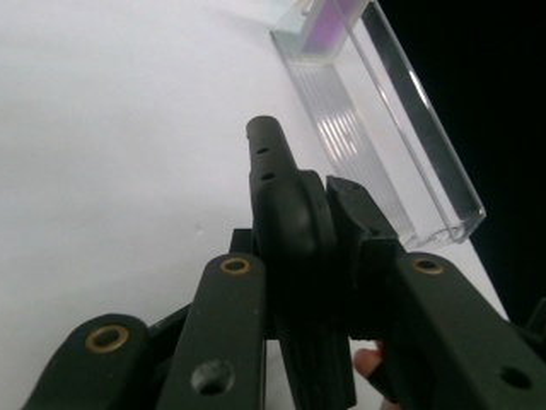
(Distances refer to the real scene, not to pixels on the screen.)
The point at (x=98, y=310) lies at a distance from the point at (x=265, y=253) of about 121 mm.
In camera coordinates, the thin black case at (x=284, y=183) has a depth of 89 mm.
The camera depth at the point at (x=19, y=241) is 159 mm.
The point at (x=19, y=241) lies at a distance from the thin black case at (x=284, y=183) of about 135 mm.
Measured from the camera, the closer of the point at (x=265, y=253) and the point at (x=183, y=344) is the point at (x=183, y=344).
The distance from the camera to the point at (x=98, y=310) is 169 mm.
